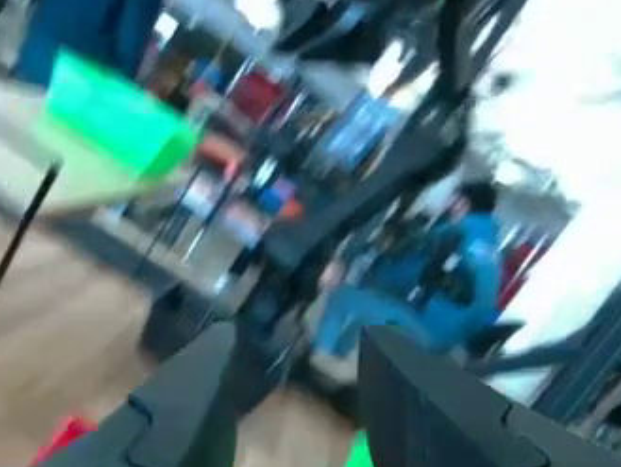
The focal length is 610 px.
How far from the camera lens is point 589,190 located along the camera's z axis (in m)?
3.167

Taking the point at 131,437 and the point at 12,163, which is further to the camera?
the point at 12,163

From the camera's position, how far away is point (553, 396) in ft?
2.587

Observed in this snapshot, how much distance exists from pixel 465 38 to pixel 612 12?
111.69 inches

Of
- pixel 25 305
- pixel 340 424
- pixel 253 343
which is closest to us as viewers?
pixel 25 305

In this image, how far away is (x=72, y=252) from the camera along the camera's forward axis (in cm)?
74.0

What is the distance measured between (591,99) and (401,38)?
281.6 centimetres

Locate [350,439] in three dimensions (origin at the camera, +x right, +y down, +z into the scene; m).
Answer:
(0.046, 0.247, 0.734)

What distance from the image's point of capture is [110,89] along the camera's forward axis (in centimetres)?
59.8

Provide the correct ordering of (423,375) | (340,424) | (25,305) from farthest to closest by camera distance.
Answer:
(340,424) → (25,305) → (423,375)

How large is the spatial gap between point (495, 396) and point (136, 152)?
1.902 ft

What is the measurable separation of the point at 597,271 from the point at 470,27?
2.908m

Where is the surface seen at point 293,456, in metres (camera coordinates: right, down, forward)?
(-0.018, 0.223, 0.607)

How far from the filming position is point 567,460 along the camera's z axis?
0.207ft

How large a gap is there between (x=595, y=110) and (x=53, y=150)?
10.245 feet

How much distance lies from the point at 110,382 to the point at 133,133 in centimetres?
24.9

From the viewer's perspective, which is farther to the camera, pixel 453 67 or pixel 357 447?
pixel 453 67

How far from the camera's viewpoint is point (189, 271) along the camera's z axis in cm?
90.6

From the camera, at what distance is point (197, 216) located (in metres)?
2.094

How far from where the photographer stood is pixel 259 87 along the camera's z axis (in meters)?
2.592

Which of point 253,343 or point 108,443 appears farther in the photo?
point 253,343

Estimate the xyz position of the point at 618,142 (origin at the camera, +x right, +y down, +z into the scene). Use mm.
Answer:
(1495, -441, 3139)

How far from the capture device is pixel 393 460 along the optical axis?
3.47 inches
